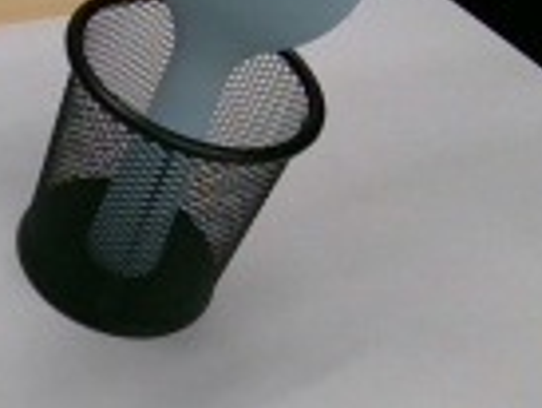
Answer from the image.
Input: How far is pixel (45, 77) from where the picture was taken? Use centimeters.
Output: roughly 41.9cm
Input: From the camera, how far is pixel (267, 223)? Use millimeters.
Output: roughly 406mm
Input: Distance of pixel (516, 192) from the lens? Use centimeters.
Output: roughly 51.3cm
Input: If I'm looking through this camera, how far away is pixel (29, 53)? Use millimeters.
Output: roughly 428mm
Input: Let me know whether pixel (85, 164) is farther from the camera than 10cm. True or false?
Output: true
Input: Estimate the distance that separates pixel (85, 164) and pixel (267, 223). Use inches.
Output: roughly 5.5in
